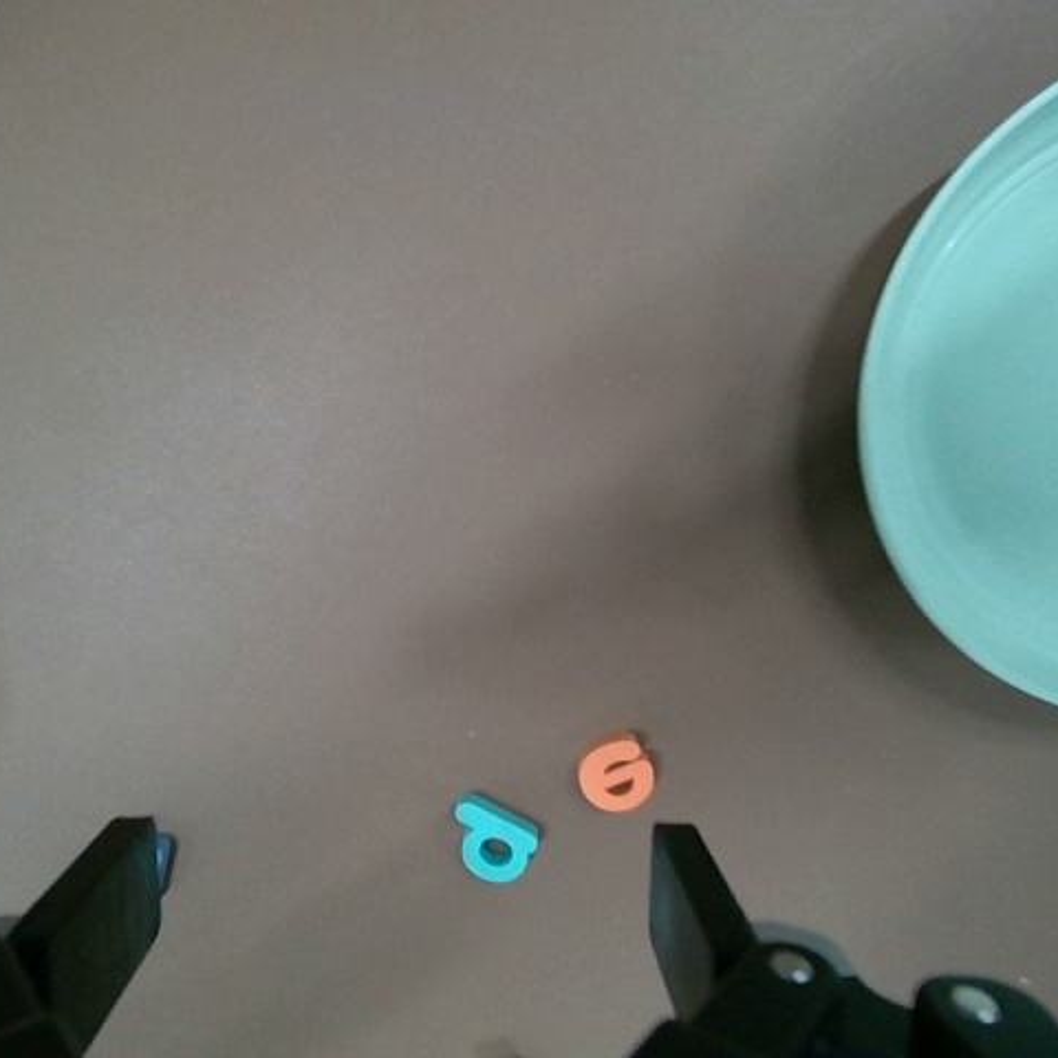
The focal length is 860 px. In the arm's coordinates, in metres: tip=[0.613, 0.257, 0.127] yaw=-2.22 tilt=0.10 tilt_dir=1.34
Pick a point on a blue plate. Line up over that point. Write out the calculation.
Blue plate: at (1015, 386)
Where the gripper would land: (469, 643)
Offset right in the image ≈ 0.172 m
Offset up in the image ≈ 0.086 m
Image right, in the arm's axes = (cos(yaw), sin(yaw)) = (cos(-2.22), sin(-2.22)) = (-0.605, -0.797)
Image up, in the arm's axes = (-sin(yaw), cos(yaw)) = (0.797, -0.605)
Move = offset right × image right + offset up × image up = 0.172 × (-0.605, -0.797) + 0.086 × (0.797, -0.605) = (-0.036, -0.189) m
Goal = tip + move = (0.613, 0.257) + (-0.036, -0.189) = (0.577, 0.068) m
Distance to move = √((-0.036)² + (-0.189)²) = 0.192 m
Already lined up (within 0.02 m)? 0.192 ≥ 0.02, so no
